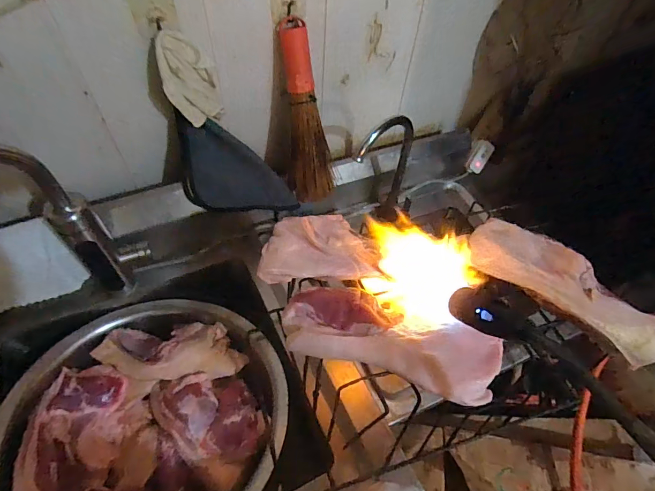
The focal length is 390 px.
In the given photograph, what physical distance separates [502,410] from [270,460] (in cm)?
68.9

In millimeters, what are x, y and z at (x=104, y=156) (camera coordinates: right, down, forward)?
(-396, -158, 688)

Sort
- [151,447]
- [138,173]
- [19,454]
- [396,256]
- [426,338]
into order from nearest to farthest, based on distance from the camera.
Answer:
[426,338] → [396,256] → [19,454] → [151,447] → [138,173]

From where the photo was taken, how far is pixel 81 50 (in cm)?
55.2

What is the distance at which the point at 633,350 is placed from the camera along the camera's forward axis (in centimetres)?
41.7

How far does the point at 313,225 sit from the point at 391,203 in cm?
45.4

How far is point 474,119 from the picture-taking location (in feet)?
3.234

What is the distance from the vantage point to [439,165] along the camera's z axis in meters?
0.969

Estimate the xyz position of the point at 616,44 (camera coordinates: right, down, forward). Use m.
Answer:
(0.758, -0.527, 1.019)

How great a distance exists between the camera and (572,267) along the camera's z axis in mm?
467

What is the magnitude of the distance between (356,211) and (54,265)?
610 millimetres

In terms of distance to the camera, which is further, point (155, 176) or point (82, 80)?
point (155, 176)

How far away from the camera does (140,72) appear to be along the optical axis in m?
0.616

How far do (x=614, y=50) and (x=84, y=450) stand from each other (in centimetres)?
145.8

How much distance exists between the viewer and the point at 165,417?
61.7 cm

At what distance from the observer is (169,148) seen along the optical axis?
71.4 cm

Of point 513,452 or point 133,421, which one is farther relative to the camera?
point 513,452

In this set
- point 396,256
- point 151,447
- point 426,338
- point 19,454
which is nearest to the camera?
point 426,338

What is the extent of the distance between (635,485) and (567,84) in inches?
39.51

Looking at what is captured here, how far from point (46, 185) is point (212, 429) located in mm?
421

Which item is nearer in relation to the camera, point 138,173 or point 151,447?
point 151,447

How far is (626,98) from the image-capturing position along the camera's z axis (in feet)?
3.494

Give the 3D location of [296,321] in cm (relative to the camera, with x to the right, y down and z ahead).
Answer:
(-3.4, 8.5, 43.5)
